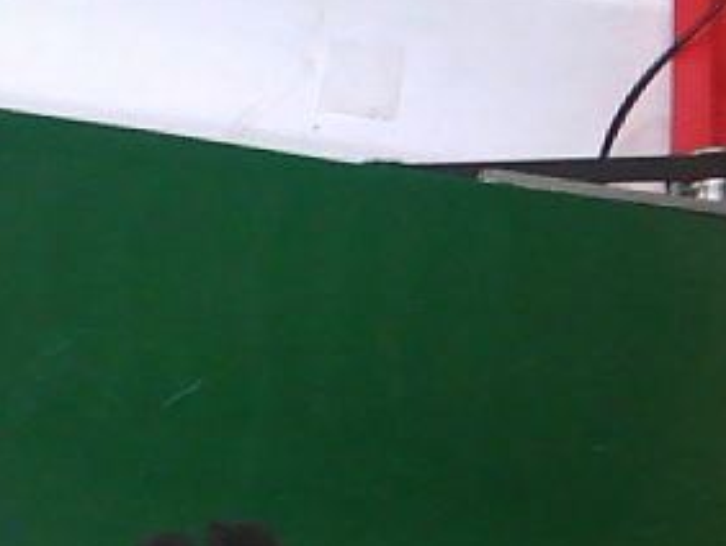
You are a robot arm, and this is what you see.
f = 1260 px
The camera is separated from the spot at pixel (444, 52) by 50.4 centimeters.
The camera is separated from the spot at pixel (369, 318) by 34.0 centimeters.
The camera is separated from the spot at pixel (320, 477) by 31.1 centimeters.
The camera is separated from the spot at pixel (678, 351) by 34.2 centimeters.
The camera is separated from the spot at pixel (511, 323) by 34.3 centimeters.
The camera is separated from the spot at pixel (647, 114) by 48.6 centimeters.
